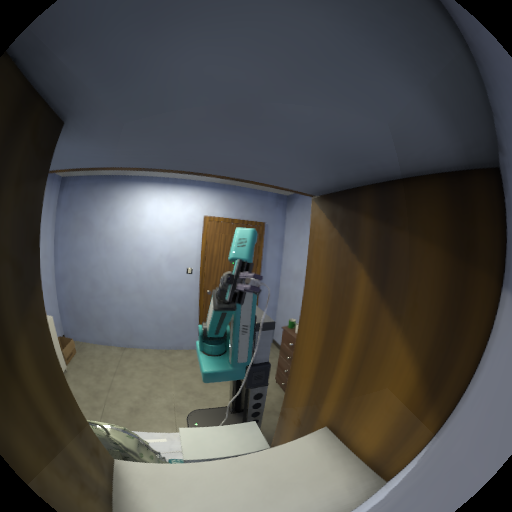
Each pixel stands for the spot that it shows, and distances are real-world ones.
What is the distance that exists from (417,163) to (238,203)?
284.4 cm

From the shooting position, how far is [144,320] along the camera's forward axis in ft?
8.09

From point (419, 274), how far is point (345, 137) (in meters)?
0.13

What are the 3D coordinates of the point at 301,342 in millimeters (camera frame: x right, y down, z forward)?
(73, 138, 286)

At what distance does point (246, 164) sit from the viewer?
0.18 meters

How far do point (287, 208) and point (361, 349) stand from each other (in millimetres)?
3089

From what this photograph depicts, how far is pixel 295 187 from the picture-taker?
0.807 ft

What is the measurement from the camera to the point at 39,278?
0.07 meters

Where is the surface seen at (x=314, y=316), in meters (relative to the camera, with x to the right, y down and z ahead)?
(0.084, 0.087, 0.264)

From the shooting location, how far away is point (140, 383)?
1.72m

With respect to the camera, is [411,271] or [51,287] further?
[51,287]

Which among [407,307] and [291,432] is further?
[291,432]

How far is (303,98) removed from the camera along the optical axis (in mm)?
76

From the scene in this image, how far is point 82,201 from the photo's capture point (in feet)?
6.39

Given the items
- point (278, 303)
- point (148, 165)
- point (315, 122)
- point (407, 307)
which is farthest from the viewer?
point (278, 303)

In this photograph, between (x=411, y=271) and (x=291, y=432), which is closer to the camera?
(x=411, y=271)

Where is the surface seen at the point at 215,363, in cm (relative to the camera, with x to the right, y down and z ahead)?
(-22.1, 58.8, 94.1)

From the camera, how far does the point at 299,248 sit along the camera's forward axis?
108.24 inches

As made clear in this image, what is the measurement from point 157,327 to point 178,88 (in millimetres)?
3092

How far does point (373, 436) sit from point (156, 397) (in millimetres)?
2351

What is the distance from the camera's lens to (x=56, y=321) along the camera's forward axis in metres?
1.75

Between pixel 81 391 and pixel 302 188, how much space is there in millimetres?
2763

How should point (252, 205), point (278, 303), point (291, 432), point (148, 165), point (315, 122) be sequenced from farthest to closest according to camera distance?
point (278, 303), point (252, 205), point (291, 432), point (148, 165), point (315, 122)
